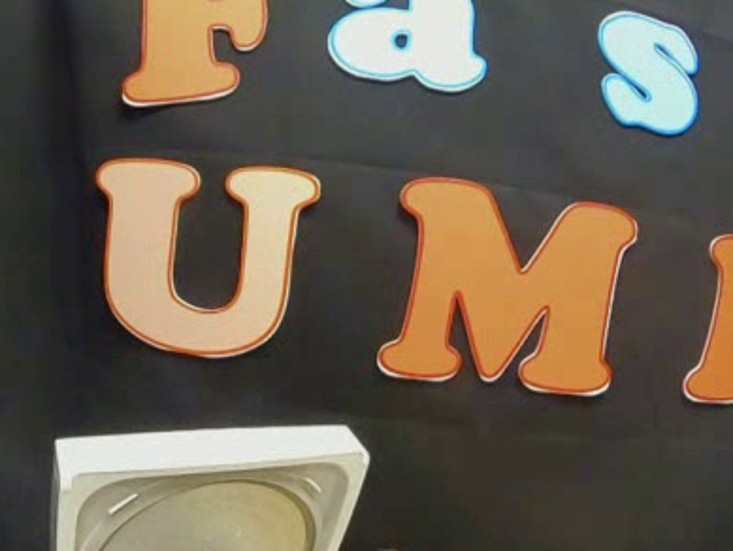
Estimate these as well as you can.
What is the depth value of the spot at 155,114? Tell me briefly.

Roughly 33.4 inches.

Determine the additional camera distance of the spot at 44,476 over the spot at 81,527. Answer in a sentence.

The spot at 44,476 is 21.2 inches farther back.

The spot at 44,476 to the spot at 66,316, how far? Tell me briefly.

Just about 13.1 inches.

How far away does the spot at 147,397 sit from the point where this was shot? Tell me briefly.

34.1 inches from the camera.

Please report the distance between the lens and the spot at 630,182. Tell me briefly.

Around 34.1 inches.

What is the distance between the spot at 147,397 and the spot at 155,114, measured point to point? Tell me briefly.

Around 19.7 inches, point to point.

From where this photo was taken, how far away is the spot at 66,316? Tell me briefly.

About 34.3 inches from the camera.

